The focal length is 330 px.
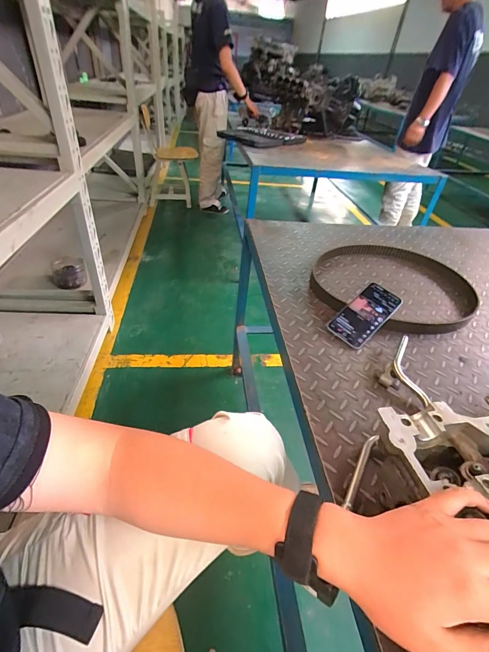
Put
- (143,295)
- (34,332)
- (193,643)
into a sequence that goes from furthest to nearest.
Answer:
(143,295) → (34,332) → (193,643)

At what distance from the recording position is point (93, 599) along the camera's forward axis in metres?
0.334

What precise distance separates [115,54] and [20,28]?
0.551 m

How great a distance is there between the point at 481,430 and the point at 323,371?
0.808ft

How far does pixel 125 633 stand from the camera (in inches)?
13.76

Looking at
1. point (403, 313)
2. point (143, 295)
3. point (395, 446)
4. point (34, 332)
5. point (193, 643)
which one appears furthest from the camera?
point (143, 295)

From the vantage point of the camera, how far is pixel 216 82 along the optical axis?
1.545 metres

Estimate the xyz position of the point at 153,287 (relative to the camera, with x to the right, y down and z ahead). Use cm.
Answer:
(-51.1, -21.5, 182.1)

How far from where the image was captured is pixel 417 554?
23.5cm

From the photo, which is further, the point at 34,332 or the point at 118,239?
the point at 118,239

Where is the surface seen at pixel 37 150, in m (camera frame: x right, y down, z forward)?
(-0.631, -0.536, 0.991)

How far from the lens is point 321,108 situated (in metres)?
1.549

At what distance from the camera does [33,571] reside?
34.6cm

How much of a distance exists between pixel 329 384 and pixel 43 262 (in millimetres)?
1582

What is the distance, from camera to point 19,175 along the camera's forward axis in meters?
0.938

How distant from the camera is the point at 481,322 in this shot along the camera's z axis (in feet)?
2.213

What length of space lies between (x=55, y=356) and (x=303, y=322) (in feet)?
3.281

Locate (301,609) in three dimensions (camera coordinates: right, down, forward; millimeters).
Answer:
(140, 696, 798)

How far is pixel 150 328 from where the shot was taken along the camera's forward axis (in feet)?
5.115

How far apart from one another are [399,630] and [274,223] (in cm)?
88.5

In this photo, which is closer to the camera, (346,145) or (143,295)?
(346,145)

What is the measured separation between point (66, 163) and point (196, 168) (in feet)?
4.979

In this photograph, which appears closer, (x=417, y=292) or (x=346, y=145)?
(x=417, y=292)
